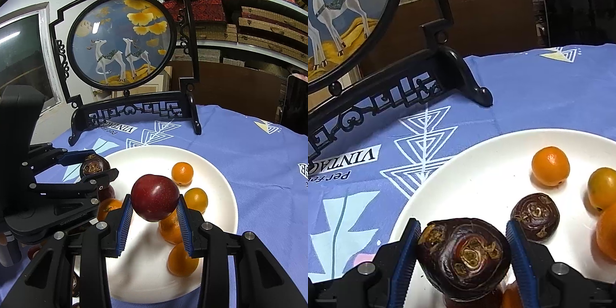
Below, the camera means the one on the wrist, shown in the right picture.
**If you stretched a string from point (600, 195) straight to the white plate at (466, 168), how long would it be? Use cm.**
12.5 cm

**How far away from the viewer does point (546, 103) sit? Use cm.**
32.2 cm

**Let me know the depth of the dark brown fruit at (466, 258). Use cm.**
9.5 cm

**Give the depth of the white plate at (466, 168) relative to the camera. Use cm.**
22.2 cm

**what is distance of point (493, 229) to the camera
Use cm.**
10.8 cm

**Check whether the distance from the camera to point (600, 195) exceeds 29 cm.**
No

